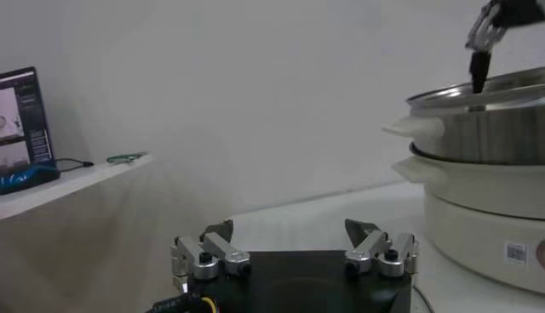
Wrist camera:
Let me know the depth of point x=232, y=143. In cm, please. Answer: I'd say 71 cm.
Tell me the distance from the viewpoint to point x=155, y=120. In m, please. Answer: Around 0.71 m.
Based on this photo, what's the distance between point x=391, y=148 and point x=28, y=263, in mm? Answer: The distance is about 1051 mm.
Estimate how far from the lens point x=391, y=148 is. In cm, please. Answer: I'd estimate 68 cm.
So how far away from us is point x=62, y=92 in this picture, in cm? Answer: It's roughly 71 cm from the lens.
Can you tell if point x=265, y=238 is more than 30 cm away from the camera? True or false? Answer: true
